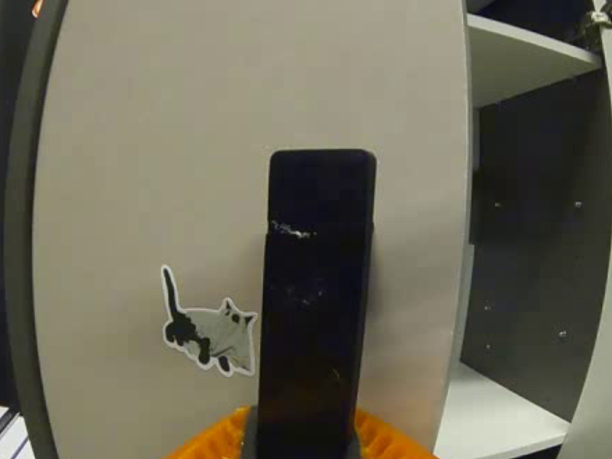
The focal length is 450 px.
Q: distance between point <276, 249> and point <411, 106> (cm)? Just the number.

7

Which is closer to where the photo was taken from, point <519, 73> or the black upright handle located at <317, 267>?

black upright handle located at <317, 267>

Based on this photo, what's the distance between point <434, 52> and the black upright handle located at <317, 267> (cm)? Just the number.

10

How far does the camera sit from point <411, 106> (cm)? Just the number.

14

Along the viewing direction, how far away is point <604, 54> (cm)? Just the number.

33

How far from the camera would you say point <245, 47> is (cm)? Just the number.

16

